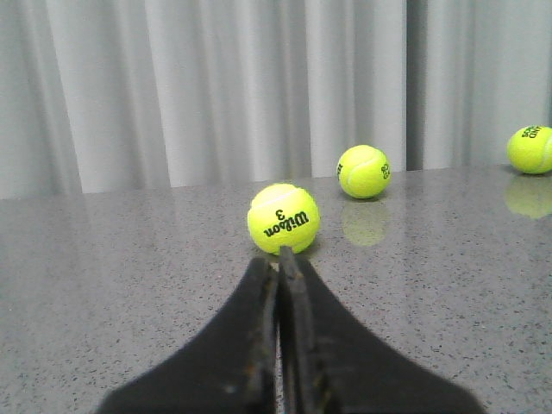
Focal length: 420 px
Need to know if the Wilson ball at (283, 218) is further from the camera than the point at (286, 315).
yep
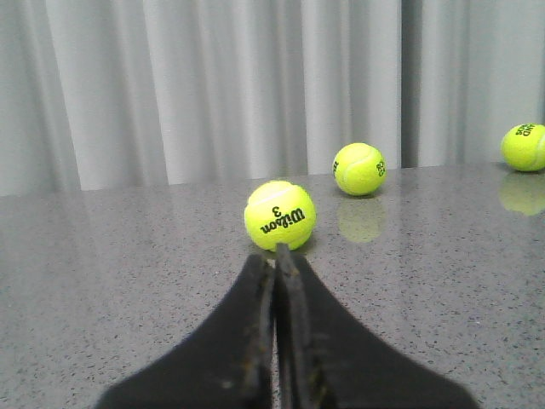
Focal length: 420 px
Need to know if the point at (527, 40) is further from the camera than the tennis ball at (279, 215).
yep
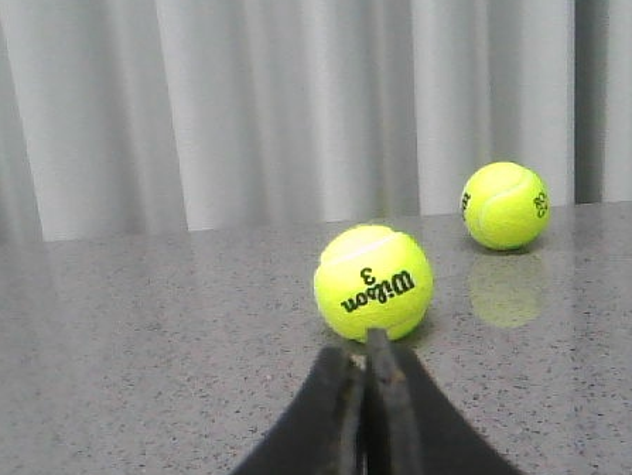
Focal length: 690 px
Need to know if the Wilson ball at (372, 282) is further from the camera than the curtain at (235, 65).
nope
